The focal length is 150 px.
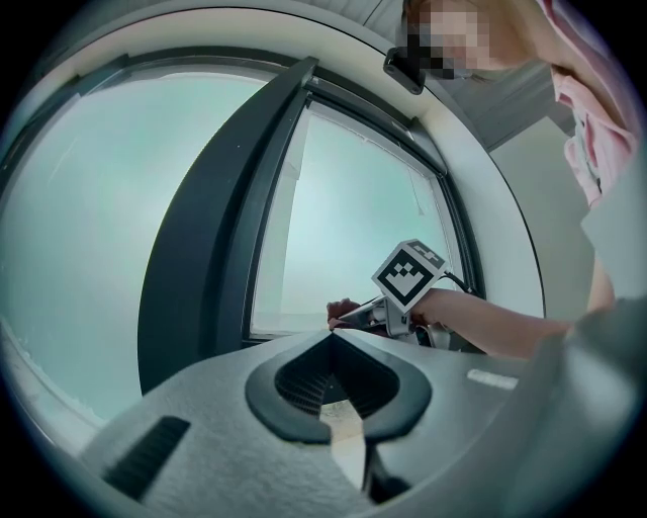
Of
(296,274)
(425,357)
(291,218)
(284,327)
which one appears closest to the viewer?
(425,357)

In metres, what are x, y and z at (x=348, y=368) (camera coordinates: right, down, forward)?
(0.014, 0.072, 0.086)

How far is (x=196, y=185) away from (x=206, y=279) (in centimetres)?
12.3

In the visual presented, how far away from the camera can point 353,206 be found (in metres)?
0.407

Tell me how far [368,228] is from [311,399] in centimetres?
39.5

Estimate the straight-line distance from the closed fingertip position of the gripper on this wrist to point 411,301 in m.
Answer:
0.103

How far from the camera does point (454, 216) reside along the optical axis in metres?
0.606

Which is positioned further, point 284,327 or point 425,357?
point 284,327

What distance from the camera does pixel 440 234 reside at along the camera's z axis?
0.612 meters

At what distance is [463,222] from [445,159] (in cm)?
46.4

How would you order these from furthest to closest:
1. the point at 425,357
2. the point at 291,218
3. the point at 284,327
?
the point at 291,218
the point at 284,327
the point at 425,357

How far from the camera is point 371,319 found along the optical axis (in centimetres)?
22.0

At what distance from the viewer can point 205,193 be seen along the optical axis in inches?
6.09

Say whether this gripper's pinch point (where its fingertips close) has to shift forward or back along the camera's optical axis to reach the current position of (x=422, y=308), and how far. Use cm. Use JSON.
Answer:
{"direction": "forward", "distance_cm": 6.7}

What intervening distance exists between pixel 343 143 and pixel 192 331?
2.115ft

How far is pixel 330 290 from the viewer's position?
31.6cm

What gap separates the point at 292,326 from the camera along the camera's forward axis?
26.6 cm

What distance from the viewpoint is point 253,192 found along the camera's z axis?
212 mm

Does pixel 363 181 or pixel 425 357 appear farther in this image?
pixel 363 181

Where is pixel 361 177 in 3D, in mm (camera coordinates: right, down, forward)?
(115, -262, 462)

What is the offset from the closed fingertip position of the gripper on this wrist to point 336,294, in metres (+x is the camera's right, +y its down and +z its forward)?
(0.013, 0.027, 0.209)

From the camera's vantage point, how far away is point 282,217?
0.314m

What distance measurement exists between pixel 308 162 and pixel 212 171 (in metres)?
0.288

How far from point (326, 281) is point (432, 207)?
2.241 feet

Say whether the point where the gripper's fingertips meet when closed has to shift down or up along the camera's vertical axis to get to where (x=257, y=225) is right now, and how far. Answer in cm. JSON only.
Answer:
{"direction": "up", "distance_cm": 9.9}

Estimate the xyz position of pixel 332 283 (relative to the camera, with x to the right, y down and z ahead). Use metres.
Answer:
(0.012, 0.057, 0.322)
